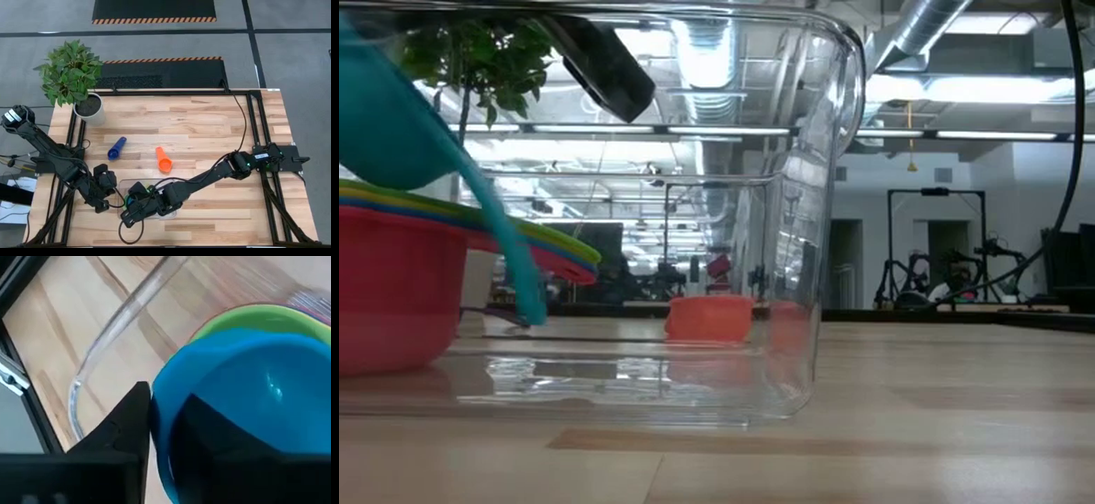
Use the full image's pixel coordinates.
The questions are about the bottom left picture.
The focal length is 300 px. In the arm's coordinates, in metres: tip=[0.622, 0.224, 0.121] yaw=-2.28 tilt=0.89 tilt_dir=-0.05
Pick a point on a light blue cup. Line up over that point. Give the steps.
Light blue cup: pixel (262, 397)
Where the gripper would land: (249, 413)
Gap right in the picture ≈ 0.031 m
Gap up in the picture ≈ -0.001 m
Picture right, in the arm's axes = (cos(yaw), sin(yaw)) = (cos(-2.28), sin(-2.28)) = (-0.651, -0.759)
Picture up, in the arm's axes = (-sin(yaw), cos(yaw)) = (0.759, -0.651)
Move = gap right × picture right + gap up × picture up = 0.031 × (-0.651, -0.759) + (-0.001) × (0.759, -0.651) = (-0.021, -0.023) m
Target = tip + move = (0.622, 0.224) + (-0.021, -0.023) = (0.601, 0.201) m
Length of the move = √((-0.021)² + (-0.023)²) = 0.031 m
Lined up already (within 0.02 m)? 0.031 ≥ 0.02, so no
